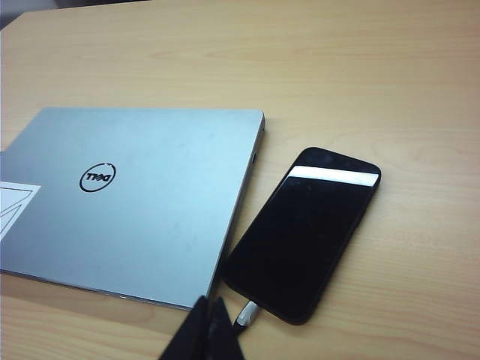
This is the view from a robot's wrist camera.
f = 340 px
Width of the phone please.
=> 0.078 metres
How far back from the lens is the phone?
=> 0.273 metres
